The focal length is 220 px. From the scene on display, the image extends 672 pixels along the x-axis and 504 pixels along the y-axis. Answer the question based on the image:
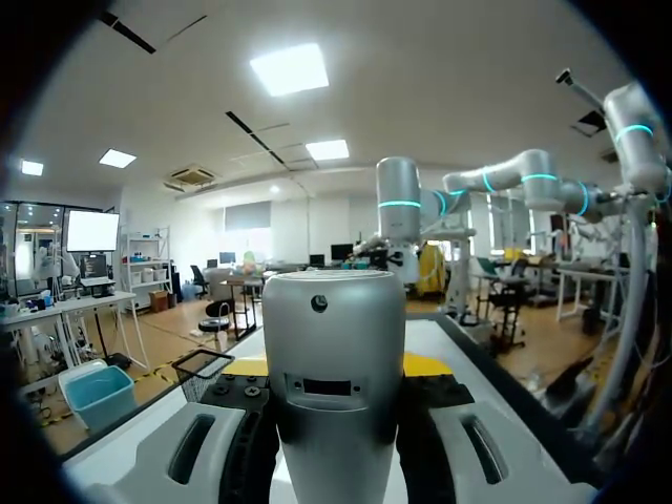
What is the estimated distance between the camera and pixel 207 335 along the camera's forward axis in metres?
2.440

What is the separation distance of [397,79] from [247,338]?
234.0 cm

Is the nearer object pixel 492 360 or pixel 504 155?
pixel 492 360

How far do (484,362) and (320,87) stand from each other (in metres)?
2.413

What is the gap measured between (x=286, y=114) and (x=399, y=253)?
2510mm

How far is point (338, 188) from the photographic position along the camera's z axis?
493.0cm

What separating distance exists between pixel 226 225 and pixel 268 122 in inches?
139.34

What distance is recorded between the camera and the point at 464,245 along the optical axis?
2.102 m

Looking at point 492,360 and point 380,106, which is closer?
point 492,360

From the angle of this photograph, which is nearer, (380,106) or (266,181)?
(380,106)

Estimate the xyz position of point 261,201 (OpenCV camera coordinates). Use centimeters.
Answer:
(-192.5, -142.6, 504.6)

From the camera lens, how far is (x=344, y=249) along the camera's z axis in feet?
16.011

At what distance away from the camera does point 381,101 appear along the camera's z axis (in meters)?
1.959

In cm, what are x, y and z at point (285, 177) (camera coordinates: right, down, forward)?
(-110.4, -161.0, 408.0)

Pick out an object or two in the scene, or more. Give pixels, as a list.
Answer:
- probe [334,358]

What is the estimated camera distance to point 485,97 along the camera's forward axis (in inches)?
60.01

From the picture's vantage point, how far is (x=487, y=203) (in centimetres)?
419.3

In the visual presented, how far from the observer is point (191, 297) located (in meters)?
4.363
